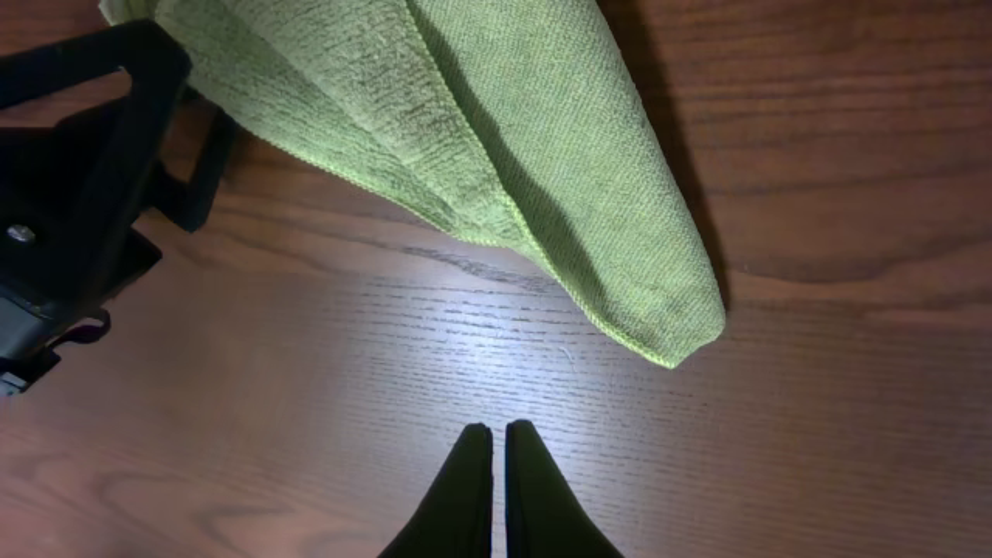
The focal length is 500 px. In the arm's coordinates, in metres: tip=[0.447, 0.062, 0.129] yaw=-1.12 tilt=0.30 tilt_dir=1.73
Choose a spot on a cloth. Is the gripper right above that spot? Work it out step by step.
Cloth: pixel (459, 101)
Where the gripper would land: (576, 267)
Offset right in the picture ≈ -0.047 m
Offset up in the picture ≈ 0.063 m
Picture right, in the arm's axes = (cos(yaw), sin(yaw)) = (cos(-1.12), sin(-1.12)) = (0.436, -0.900)
Picture up, in the arm's axes = (-sin(yaw), cos(yaw)) = (0.900, 0.436)
Move = offset right × picture right + offset up × picture up = -0.047 × (0.436, -0.900) + 0.063 × (0.900, 0.436) = (0.036, 0.070) m
Target = tip + move = (0.447, 0.062) + (0.036, 0.070) = (0.483, 0.132) m
Distance to move = √(0.036² + 0.070²) = 0.079 m
Lined up (within 0.02 m)? 0.079 ≥ 0.02, so no
